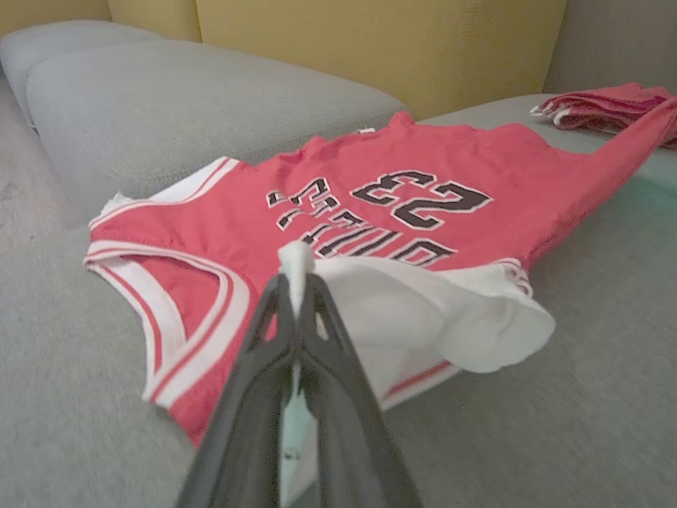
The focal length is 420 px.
<question>pixel (65,0) or pixel (500,447) nearer to camera</question>
<answer>pixel (500,447)</answer>
<question>pixel (150,262) or pixel (422,459) nearer to camera</question>
<answer>pixel (422,459)</answer>
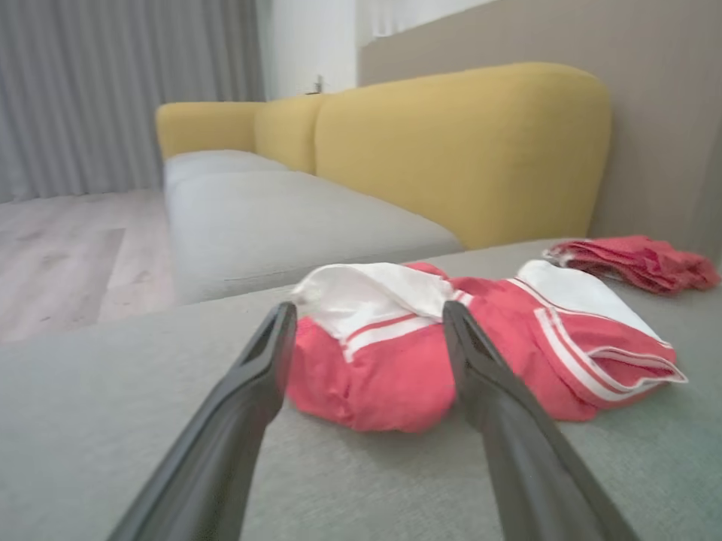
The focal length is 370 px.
<question>pixel (125,297) or pixel (278,39) nearer to camera</question>
<answer>pixel (125,297)</answer>
<question>pixel (188,55) or pixel (207,105) nearer to camera</question>
<answer>pixel (207,105)</answer>
